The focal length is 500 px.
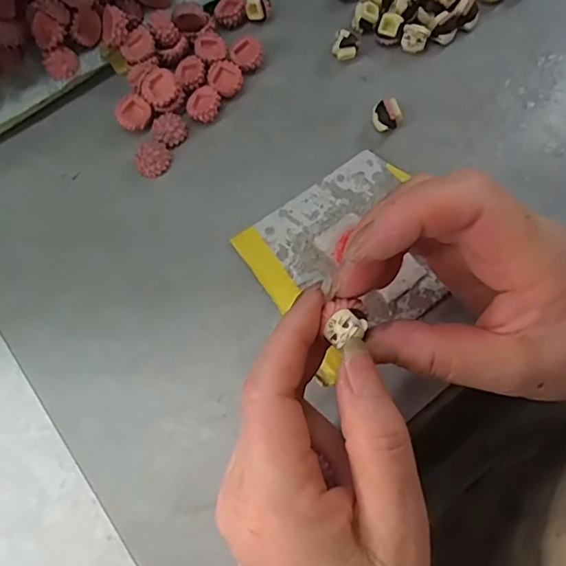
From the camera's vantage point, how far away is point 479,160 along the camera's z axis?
0.901 feet

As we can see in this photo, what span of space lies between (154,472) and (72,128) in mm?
202

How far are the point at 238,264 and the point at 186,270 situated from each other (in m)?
0.027

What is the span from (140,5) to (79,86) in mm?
61

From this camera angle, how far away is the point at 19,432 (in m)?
0.239

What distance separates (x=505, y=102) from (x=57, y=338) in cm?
27.6

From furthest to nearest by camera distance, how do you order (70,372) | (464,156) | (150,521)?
(464,156)
(70,372)
(150,521)

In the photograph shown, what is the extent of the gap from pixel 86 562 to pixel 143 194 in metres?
0.181

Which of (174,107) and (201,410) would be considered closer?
(201,410)

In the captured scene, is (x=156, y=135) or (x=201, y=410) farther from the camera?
(x=156, y=135)

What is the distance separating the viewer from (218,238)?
0.264 m

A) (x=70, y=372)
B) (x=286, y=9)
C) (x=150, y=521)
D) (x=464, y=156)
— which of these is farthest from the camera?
(x=286, y=9)

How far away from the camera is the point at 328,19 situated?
315 mm

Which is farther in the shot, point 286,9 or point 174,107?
point 286,9

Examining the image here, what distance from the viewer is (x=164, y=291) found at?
0.258m

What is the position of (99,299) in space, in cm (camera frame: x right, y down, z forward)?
(-9.5, 0.9, 25.9)

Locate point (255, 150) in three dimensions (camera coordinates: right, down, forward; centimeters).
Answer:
(-1.6, -7.4, 28.2)

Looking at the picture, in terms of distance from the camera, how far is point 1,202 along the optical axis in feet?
0.927

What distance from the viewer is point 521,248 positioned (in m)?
0.163

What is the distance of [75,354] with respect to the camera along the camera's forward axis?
0.824 feet

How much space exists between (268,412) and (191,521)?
0.092 m

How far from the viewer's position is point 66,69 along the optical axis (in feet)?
0.940

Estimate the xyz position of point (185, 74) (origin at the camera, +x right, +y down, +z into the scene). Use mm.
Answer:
(-58, -124, 299)
